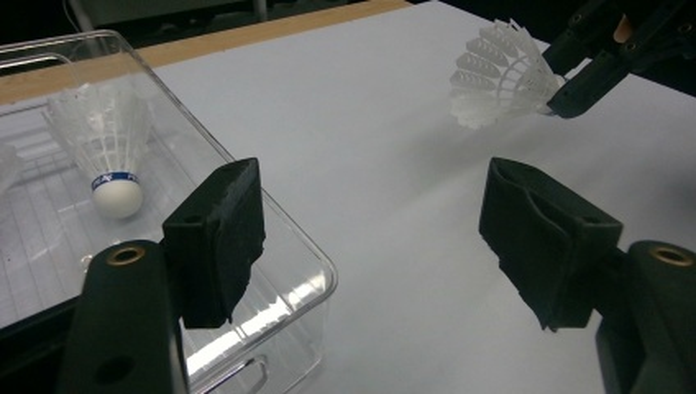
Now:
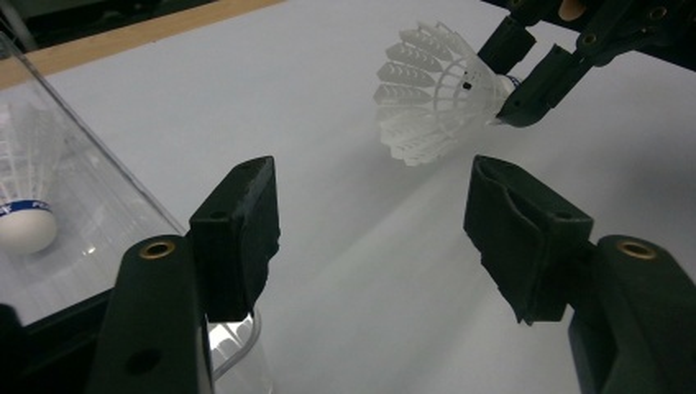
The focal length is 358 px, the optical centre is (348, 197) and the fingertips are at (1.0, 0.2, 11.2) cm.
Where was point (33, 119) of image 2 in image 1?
[134, 105]
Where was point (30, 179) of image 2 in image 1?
[127, 155]
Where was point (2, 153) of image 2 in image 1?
[110, 131]
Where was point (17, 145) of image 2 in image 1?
[121, 125]
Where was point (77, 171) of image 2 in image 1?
[157, 155]
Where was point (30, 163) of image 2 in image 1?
[128, 141]
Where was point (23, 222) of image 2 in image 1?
[119, 190]
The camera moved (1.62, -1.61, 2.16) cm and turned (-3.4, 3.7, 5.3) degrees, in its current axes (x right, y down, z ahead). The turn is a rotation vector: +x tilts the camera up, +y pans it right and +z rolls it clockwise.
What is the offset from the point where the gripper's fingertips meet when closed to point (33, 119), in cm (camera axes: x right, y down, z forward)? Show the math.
In image 1: (134, 105)
Lens distortion: small
Without the rotation = (134, 105) rotated by (3.4, -3.7, -5.3) degrees = (88, 100)
Shift in x = 88 - 33 = 55 px
Pixels from centre = 88 - 348 = -260 px
Depth = (focal length × move right - pixels from centre × move ahead) / shift = (358 × 1.62 - (-260) × 2.16) / 55 = (579.96 - (-561.6)) / 55 = 1141.56 / 55 = 20.8 cm
Right of the camera ≈ -18.5 cm
Down from the camera ≈ -4.6 cm
Offset = (right, down, depth) - fingertips = (-18.5, -4.6, 20.8) - (1.0, 0.2, 11.2) = (-19.5, -4.8, 9.6) cm
Would closing now pinch that exact spot? no
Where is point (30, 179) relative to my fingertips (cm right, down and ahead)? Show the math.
In image 1: (127, 155)
Lens distortion: small
Without the rotation = (127, 155) rotated by (3.4, -3.7, -5.3) degrees = (88, 154)
Shift in x = 88 - 30 = 58 px
Pixels from centre = 88 - 348 = -260 px
Depth = (focal length × move right - pixels from centre × move ahead) / shift = (358 × 1.62 - (-260) × 2.16) / 58 = (579.96 - (-561.6)) / 58 = 1141.56 / 58 = 19.7 cm
Right of the camera ≈ -17.7 cm
Down from the camera ≈ -1.0 cm
Offset = (right, down, depth) - fingertips = (-17.7, -1.0, 19.7) - (1.0, 0.2, 11.2) = (-18.7, -1.2, 8.5) cm
Would closing now pinch that exact spot? no
